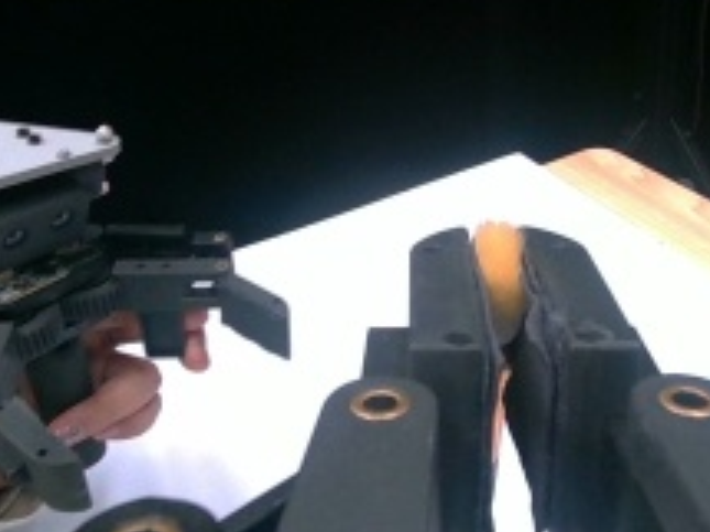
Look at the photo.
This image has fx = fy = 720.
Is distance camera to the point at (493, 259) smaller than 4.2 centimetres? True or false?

False.

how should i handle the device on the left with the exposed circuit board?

gently, without touching the electronics

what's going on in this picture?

a black gripper is seen up close over a white surface on a wooden table, while a hand at the left holds another black gripper device.

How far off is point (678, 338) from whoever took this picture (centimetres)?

Roughly 44.7 centimetres.

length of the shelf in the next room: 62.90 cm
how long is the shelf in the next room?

62.90 cm

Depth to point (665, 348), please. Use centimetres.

Roughly 44.1 centimetres.

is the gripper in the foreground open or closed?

it's mostly closed, with its jaws around a yellow-orange object.

